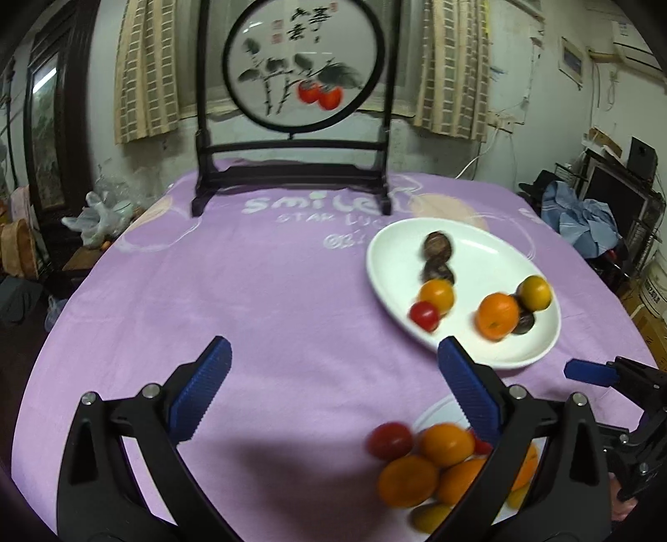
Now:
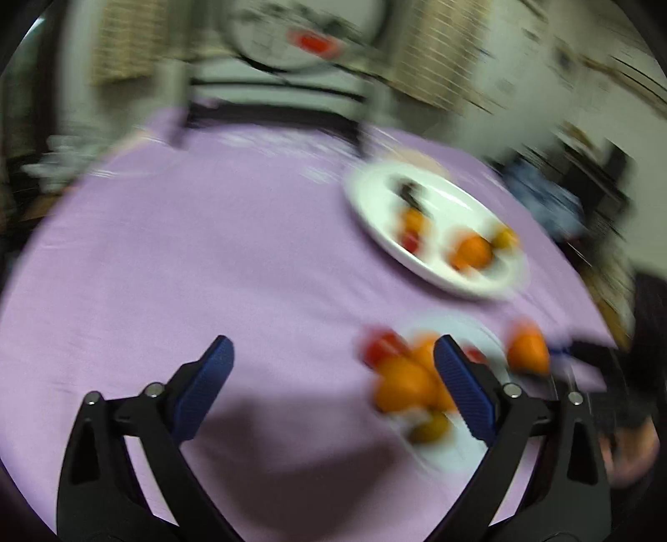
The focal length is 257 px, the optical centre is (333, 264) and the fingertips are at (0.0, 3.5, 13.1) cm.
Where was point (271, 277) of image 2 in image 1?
[280, 363]
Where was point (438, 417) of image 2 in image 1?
[443, 508]
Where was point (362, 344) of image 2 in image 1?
[371, 435]
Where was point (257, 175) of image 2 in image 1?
[270, 245]
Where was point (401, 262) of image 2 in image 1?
[420, 342]
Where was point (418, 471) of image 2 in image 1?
out of view
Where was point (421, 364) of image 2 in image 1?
[430, 459]
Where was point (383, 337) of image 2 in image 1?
[394, 428]
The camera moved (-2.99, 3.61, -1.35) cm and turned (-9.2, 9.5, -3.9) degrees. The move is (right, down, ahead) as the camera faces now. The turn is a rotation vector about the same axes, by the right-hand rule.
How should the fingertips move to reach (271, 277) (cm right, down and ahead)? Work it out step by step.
Same point in image 1: (280, 363)
Lens distortion: too large to triangulate
Depth by eye: about 21.2 cm
Right of the camera = (x - centre x) * depth / focal length = (271 - 333) * 21.2 / 257 = -5.1 cm
Down from the camera = (y - centre y) * depth / focal length = (277 - 264) * 21.2 / 257 = 1.1 cm
Offset = (right, down, depth) - fingertips = (-5.1, 1.1, 21.2) - (0.0, 3.5, 13.1) = (-5.1, -2.4, 8.1) cm
Would closing now pinch that exact spot? no
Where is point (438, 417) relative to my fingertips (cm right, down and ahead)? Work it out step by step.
Same point in image 1: (443, 508)
Lens distortion: too large to triangulate
Depth by eye: about 13.7 cm
Right of the camera: about 6.9 cm
Down from the camera: about 10.1 cm
Offset = (right, down, depth) - fingertips = (6.9, 10.1, 13.7) - (0.0, 3.5, 13.1) = (6.9, 6.6, 0.6) cm
Would closing now pinch that exact spot? no
